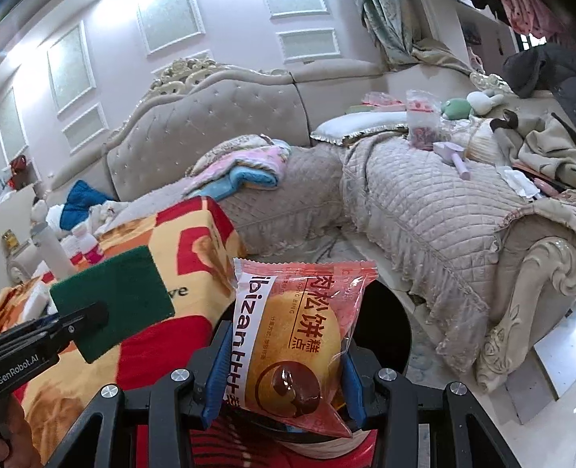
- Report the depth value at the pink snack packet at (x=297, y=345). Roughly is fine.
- 9 cm.
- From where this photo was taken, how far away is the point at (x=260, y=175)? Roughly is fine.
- 101 cm.
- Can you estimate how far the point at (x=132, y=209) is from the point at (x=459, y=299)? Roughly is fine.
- 153 cm.
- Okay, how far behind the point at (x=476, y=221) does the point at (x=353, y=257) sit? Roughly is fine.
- 60 cm.
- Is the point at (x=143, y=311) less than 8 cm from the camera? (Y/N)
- N.
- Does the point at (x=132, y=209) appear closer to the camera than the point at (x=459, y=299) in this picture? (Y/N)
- N.
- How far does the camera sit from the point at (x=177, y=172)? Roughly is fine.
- 153 cm.
